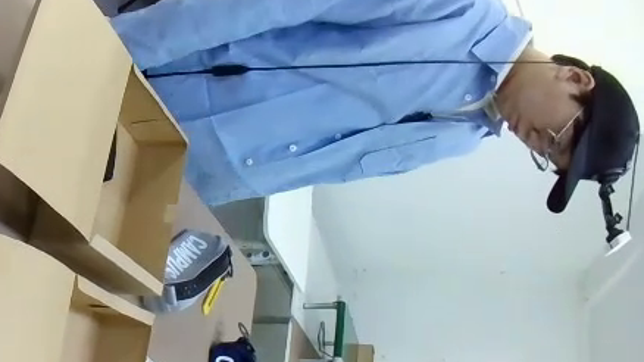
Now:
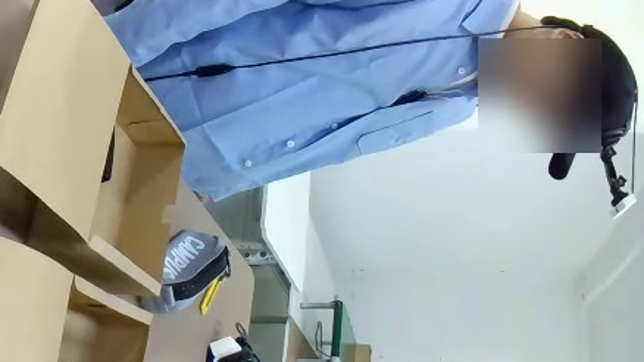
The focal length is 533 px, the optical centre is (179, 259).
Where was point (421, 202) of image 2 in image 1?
[423, 203]
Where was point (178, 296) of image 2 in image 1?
[180, 296]
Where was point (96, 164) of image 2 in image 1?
[98, 163]
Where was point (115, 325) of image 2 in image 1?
[117, 326]
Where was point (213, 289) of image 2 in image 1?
[216, 289]
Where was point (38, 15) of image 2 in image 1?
[40, 14]
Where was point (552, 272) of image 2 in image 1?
[554, 274]
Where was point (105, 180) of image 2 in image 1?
[107, 179]
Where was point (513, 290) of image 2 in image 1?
[516, 291]
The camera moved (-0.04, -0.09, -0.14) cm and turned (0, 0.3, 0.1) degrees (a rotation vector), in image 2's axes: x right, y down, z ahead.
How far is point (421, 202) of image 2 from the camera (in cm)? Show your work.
Match in image 1: (423, 203)
Lens distortion: too large to triangulate
Depth ≈ 296.2 cm
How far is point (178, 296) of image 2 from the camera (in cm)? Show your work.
Match in image 1: (180, 296)
Lens distortion: small
With the camera's turn undone = (180, 296) rotated by (0, -0.3, -0.1) degrees = (177, 296)
Shift in x = 177 - 178 = -1 px, too small to triangulate
Depth ≈ 83.6 cm
